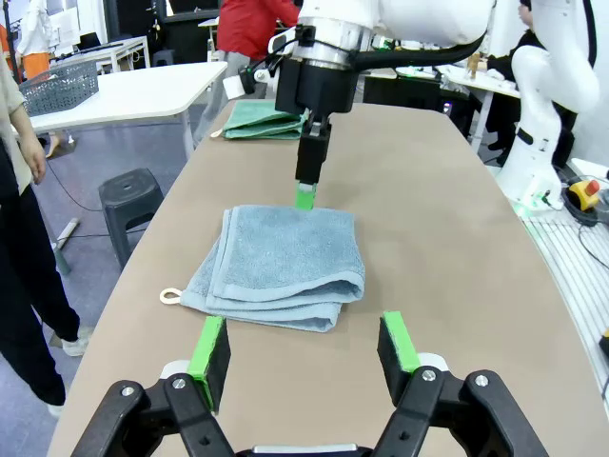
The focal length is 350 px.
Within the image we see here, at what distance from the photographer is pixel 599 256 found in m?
0.65

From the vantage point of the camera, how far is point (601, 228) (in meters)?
0.74

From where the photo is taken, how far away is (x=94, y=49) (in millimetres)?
2477

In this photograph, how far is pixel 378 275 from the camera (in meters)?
0.42

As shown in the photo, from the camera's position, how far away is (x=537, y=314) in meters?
0.36

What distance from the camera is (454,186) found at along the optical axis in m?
0.58

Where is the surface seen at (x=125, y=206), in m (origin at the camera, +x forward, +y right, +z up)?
(1.312, -0.744, 0.120)

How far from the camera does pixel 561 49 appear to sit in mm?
484

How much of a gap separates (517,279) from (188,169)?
0.57 m

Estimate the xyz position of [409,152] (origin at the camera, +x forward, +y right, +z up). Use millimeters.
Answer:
(669, 217, 167)

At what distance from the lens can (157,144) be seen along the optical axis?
103.71 inches

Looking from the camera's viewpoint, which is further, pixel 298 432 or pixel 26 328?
pixel 26 328

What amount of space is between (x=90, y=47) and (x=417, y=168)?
3437 mm

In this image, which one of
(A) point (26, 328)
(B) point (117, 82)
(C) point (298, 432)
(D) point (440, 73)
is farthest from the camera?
(D) point (440, 73)

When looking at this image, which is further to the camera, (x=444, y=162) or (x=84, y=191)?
(x=84, y=191)

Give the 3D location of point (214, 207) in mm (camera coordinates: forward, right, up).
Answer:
(516, -135, 42)

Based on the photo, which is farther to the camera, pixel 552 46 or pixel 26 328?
pixel 26 328

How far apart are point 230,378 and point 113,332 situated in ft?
0.49

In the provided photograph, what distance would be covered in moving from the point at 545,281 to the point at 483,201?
0.633 feet

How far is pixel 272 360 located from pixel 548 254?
0.68 meters

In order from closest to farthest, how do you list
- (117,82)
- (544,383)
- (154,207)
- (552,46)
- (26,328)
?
(544,383)
(552,46)
(26,328)
(117,82)
(154,207)

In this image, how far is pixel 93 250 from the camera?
1.70 meters

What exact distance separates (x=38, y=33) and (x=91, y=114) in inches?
75.90
